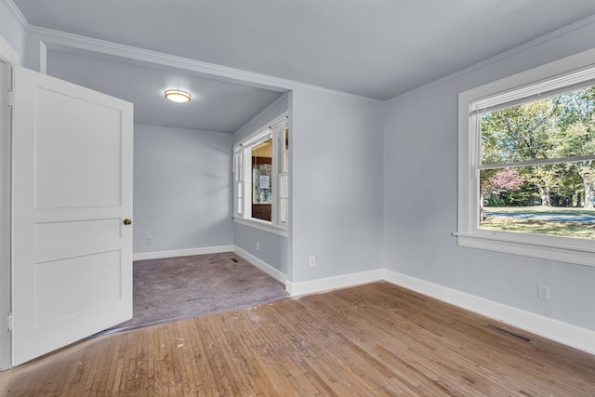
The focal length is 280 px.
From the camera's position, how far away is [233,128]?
5.47m

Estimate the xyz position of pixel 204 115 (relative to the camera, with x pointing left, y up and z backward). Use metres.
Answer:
(1.53, 1.37, -4.62)

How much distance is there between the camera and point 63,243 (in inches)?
85.7

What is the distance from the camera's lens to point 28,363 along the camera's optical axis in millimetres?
1965

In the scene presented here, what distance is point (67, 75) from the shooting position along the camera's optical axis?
10.1 feet

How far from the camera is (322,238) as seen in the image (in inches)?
138

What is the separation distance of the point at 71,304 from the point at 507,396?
3.10 meters

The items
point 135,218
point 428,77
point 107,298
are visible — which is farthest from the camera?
point 135,218

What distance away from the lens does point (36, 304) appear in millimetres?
2016

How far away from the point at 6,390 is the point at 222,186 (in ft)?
14.5

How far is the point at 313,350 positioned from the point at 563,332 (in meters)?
2.02

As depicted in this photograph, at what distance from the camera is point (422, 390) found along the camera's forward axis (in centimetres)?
171

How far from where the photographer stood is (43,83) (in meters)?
2.06

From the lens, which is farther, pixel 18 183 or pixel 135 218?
pixel 135 218

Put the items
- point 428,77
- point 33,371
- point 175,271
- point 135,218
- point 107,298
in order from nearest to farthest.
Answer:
1. point 33,371
2. point 107,298
3. point 428,77
4. point 175,271
5. point 135,218

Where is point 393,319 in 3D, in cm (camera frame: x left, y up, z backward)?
(-93, -116, -269)

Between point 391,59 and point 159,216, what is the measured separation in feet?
15.4

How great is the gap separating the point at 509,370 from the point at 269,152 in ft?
18.1

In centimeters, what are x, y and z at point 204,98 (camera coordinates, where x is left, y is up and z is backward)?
(127, 137, -380)

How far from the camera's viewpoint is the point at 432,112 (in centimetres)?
329

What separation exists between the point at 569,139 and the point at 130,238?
154 inches

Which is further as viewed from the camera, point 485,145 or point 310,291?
point 310,291

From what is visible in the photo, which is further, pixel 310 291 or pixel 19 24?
pixel 310 291
